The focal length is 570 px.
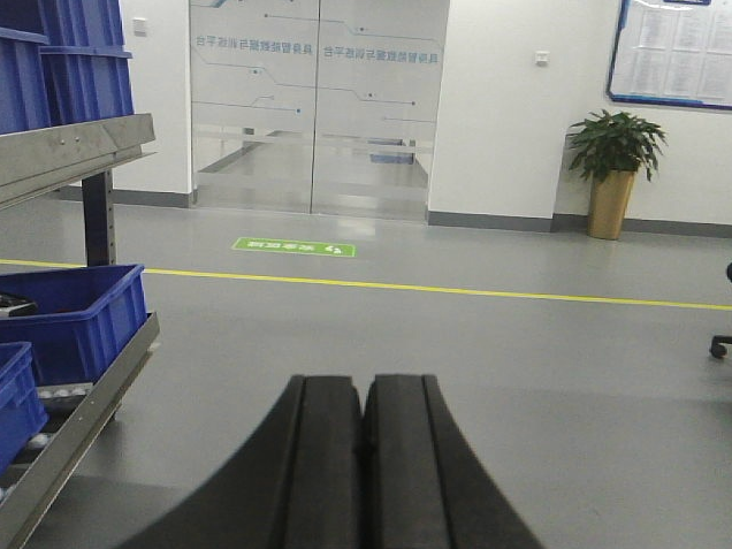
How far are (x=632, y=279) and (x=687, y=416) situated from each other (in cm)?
154.3

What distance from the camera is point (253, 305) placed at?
2.577 m

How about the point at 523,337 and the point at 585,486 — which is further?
the point at 523,337

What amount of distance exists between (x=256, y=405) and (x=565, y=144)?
133.41 inches

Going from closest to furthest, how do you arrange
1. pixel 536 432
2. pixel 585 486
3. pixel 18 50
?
pixel 18 50
pixel 585 486
pixel 536 432

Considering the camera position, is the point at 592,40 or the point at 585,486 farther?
the point at 592,40

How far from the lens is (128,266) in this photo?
1492 mm

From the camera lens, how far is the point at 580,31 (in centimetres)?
396.2

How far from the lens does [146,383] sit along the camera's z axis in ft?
6.181

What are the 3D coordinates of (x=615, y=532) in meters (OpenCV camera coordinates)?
(0.602, 0.623, 1.414)

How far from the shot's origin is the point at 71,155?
1004 millimetres

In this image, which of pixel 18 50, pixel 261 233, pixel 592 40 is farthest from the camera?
pixel 592 40

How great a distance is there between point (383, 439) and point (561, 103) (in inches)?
174.23

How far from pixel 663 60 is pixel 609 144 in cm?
87.0

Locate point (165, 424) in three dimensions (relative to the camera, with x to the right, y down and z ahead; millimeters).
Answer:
(-593, 441, 1681)

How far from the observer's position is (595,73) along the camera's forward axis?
423.9 cm

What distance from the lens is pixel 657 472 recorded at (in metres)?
1.652

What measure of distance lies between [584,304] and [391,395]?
299.5 cm

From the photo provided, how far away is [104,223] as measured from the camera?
4.944 feet

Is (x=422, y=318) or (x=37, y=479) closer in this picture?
(x=37, y=479)

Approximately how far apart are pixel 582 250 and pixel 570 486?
2632 mm

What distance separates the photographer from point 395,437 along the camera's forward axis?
99 mm

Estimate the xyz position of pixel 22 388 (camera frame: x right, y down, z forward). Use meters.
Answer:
(-0.616, 0.204, 1.014)
